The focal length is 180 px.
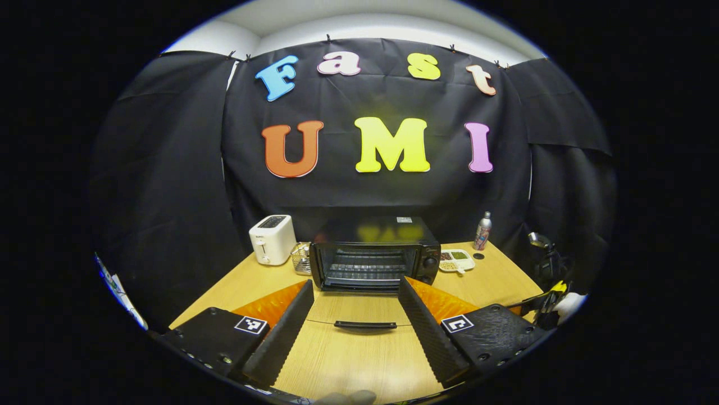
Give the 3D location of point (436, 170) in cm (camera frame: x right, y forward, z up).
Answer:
(36.5, 76.0, 19.5)

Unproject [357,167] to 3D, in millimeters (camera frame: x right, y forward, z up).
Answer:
(-2, 778, 198)

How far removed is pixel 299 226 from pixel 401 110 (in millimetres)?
797

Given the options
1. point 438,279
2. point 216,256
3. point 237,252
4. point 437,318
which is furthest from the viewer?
point 237,252

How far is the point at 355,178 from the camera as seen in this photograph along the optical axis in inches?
30.94

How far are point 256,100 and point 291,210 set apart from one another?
27.72 inches

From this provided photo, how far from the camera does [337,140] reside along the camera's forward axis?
75.5 cm

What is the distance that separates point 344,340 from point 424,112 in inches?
39.80

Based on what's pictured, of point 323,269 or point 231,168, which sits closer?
point 323,269

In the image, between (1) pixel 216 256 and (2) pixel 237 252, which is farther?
(2) pixel 237 252

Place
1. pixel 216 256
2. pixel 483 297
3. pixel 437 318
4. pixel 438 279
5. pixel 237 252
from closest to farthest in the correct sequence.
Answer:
pixel 437 318
pixel 483 297
pixel 438 279
pixel 216 256
pixel 237 252

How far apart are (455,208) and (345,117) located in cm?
72.1

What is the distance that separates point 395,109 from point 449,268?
79.1 cm

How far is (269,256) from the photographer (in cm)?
56.0

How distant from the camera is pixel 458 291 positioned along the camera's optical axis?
1.384 feet

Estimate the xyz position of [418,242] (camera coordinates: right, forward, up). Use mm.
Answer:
(146, 411, -96)

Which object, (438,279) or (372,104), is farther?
(372,104)

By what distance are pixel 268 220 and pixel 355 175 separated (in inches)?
16.97

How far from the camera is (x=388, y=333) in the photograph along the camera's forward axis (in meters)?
0.311

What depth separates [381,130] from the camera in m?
0.743

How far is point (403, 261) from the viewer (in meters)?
0.554

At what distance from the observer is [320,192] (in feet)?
2.610

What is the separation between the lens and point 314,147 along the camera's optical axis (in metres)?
0.759
